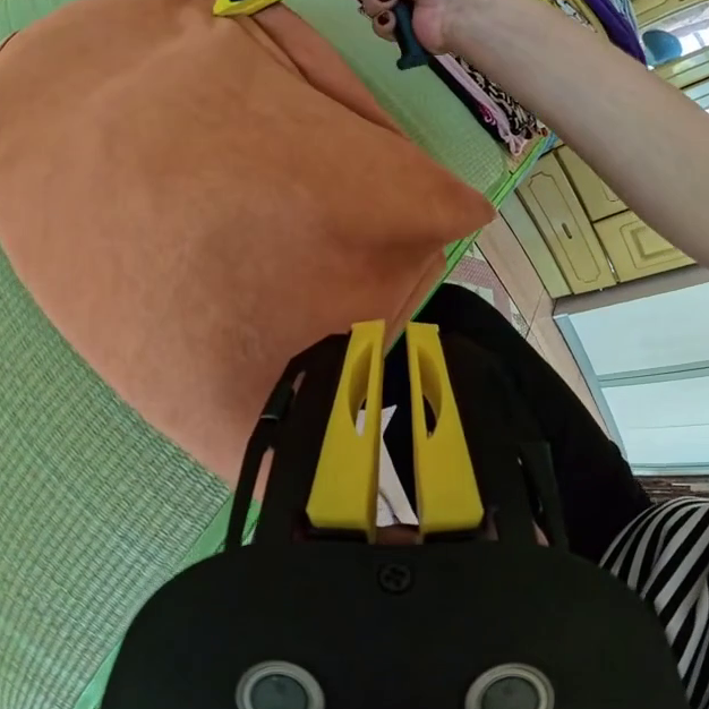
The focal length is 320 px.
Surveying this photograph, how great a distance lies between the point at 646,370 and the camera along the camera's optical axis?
5.065ft

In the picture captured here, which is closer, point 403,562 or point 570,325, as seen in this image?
point 403,562

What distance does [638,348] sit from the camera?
58.42 inches

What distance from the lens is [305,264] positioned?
0.752 feet

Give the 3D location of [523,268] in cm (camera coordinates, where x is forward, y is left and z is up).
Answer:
(170.1, -102.0, 51.7)

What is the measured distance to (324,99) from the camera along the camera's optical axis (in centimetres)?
25.1

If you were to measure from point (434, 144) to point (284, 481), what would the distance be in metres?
0.51

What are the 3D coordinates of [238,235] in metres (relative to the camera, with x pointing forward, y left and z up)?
(0.208, 0.083, 0.082)

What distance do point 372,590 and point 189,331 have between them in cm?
19.0

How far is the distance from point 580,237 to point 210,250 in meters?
1.86

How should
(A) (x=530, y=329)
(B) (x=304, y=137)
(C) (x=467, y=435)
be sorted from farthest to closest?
(A) (x=530, y=329), (B) (x=304, y=137), (C) (x=467, y=435)

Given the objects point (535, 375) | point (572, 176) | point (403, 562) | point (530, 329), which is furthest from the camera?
point (530, 329)

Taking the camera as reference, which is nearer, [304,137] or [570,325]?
[304,137]

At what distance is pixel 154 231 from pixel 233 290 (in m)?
0.07

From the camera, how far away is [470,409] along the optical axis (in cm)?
8.5

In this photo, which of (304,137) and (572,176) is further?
(572,176)

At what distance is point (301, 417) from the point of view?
0.09 m

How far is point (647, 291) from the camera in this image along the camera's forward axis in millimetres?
1246

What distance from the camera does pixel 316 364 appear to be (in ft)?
0.35

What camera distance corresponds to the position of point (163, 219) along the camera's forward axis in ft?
0.61

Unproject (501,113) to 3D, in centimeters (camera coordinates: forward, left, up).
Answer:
(46.9, -27.6, 47.4)

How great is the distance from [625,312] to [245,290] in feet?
6.62

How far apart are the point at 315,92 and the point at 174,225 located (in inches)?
7.71
